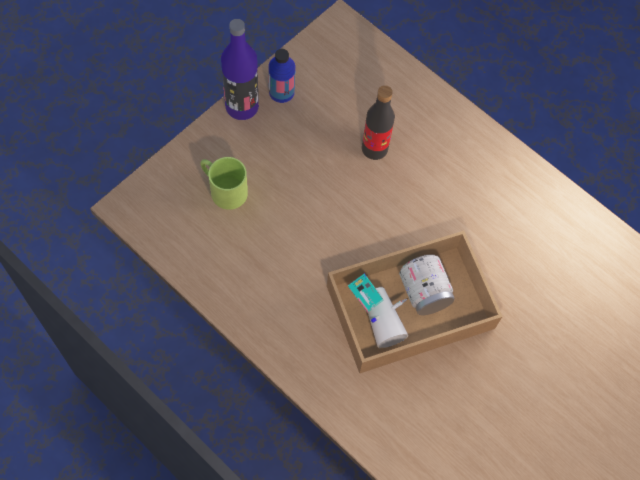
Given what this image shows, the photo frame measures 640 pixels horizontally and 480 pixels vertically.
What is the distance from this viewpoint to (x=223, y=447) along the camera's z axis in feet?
8.696

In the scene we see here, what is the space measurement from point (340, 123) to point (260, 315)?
493 mm

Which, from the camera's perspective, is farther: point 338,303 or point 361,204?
point 361,204

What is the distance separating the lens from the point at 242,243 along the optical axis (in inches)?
81.91

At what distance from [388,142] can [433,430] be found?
0.626 m

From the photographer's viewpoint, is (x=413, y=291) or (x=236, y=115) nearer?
(x=413, y=291)

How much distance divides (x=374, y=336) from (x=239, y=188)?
41.6 centimetres

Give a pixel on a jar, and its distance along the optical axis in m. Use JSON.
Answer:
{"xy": [427, 284], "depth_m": 1.961}

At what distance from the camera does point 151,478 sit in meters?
2.609

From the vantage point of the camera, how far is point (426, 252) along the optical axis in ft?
6.737

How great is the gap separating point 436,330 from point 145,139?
1377 mm

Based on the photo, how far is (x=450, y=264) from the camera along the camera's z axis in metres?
2.076

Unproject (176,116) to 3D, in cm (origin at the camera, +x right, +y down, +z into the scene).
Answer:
(-45.1, -38.8, 307.1)

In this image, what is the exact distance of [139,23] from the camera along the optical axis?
126.38 inches

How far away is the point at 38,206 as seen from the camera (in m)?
2.924

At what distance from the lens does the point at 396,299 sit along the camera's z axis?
203.9cm

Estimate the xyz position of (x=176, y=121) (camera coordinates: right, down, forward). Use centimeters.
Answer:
(-45.0, -37.1, 306.3)

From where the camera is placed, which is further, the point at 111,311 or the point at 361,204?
the point at 111,311
